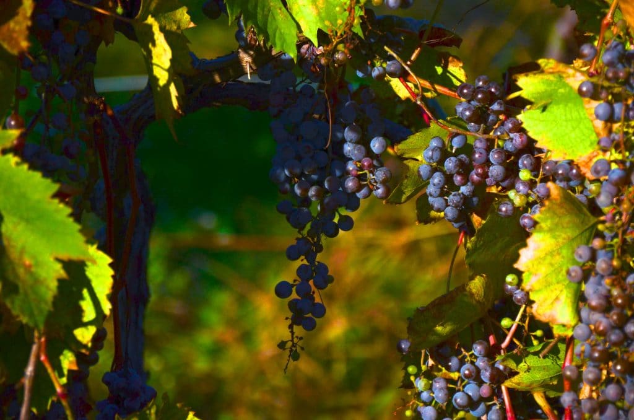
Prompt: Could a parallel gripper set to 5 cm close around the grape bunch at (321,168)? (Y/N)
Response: N

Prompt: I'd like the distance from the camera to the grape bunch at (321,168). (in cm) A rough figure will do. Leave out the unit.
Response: 83

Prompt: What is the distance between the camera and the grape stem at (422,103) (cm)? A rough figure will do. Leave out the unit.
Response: 80

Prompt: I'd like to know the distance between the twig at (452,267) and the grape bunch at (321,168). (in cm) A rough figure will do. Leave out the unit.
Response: 13

